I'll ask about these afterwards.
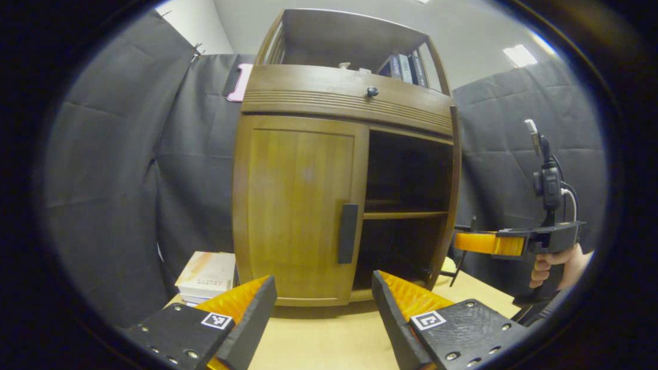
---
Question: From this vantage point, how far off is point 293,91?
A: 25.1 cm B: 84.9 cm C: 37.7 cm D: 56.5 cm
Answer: C: 37.7 cm

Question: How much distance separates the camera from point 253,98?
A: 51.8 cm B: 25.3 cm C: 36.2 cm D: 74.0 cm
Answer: C: 36.2 cm

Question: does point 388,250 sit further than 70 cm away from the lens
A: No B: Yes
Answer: B: Yes

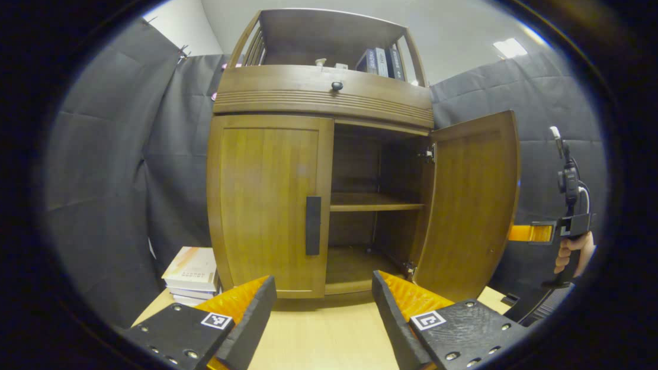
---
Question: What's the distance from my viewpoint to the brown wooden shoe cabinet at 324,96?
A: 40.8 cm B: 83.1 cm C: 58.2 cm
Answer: A: 40.8 cm

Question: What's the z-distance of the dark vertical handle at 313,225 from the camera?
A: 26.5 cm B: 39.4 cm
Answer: B: 39.4 cm

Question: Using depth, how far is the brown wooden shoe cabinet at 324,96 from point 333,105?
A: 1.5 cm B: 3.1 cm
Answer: B: 3.1 cm

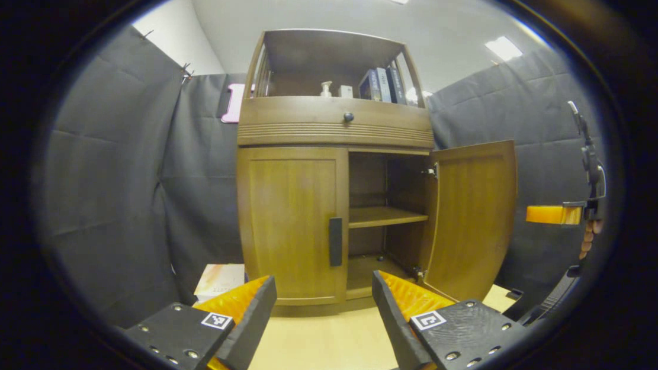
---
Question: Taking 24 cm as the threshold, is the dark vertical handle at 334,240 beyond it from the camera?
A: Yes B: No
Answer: A: Yes

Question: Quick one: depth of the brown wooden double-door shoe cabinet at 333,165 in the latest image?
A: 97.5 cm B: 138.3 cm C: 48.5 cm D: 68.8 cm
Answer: C: 48.5 cm

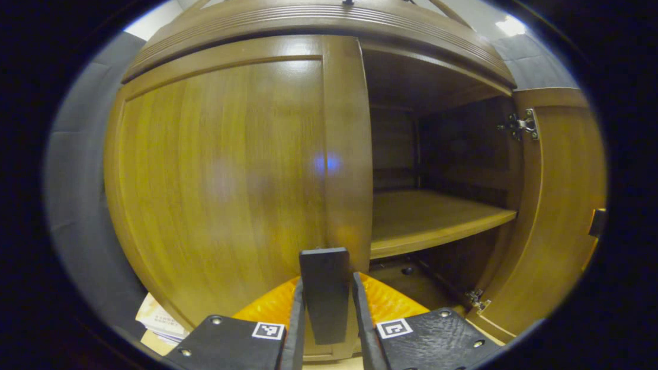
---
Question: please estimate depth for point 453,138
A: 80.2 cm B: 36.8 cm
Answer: B: 36.8 cm

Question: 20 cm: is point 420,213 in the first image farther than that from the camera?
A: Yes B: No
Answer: A: Yes

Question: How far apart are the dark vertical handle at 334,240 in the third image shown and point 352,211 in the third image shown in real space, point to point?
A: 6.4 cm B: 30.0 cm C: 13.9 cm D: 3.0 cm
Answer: B: 30.0 cm

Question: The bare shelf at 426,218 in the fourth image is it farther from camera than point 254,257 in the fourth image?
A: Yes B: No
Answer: A: Yes

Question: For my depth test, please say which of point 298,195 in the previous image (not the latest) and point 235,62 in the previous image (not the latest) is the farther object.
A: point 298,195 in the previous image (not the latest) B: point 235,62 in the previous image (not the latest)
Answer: B: point 235,62 in the previous image (not the latest)

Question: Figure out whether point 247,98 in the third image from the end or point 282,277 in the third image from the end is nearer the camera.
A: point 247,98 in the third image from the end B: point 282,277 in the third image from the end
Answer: A: point 247,98 in the third image from the end

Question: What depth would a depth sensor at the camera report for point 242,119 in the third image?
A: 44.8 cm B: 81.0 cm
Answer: A: 44.8 cm

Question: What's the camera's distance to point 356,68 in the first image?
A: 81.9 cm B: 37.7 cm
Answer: A: 81.9 cm

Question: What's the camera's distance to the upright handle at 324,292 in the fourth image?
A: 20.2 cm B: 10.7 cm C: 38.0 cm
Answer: B: 10.7 cm

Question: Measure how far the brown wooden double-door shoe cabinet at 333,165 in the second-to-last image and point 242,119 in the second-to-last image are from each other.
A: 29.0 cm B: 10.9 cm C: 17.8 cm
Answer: A: 29.0 cm

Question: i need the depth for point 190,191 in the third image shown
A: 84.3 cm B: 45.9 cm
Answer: A: 84.3 cm

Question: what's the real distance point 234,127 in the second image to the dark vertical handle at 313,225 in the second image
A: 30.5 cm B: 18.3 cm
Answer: A: 30.5 cm

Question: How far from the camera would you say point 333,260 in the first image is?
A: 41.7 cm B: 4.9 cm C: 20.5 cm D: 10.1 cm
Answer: A: 41.7 cm

